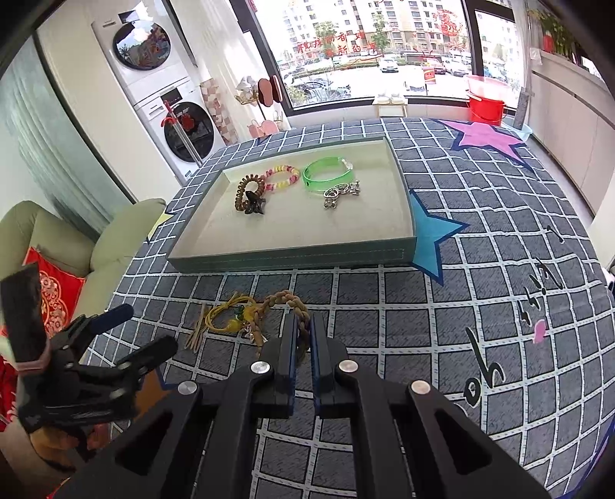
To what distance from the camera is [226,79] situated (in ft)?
4.743

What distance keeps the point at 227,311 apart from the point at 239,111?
197.7 centimetres

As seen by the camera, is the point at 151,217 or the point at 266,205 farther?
the point at 151,217

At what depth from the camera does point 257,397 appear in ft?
0.213

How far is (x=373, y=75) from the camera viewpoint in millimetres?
1421

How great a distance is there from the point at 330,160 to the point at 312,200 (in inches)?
3.35

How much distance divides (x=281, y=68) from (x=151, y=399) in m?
2.272

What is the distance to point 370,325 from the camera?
0.601ft

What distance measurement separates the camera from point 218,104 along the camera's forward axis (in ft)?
4.987

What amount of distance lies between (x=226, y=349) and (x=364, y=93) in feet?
6.978

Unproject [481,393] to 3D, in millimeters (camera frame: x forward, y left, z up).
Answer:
(117, -135, -99)

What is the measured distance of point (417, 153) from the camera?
310 millimetres

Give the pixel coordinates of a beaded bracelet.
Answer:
[282, 179]

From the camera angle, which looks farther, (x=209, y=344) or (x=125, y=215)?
(x=125, y=215)

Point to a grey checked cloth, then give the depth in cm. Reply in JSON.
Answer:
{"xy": [480, 269], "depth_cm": 17.6}

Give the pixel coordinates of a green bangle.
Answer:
[326, 173]

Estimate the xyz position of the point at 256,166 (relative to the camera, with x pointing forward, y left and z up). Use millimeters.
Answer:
(374, 75, 162)

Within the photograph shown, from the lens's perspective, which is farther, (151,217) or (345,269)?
(151,217)

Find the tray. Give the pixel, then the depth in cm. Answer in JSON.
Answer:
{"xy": [292, 258], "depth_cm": 22.5}

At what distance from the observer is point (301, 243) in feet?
0.847

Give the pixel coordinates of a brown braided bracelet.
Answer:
(280,300)

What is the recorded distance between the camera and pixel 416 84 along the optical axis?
134.5cm

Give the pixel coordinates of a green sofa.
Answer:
(69, 238)
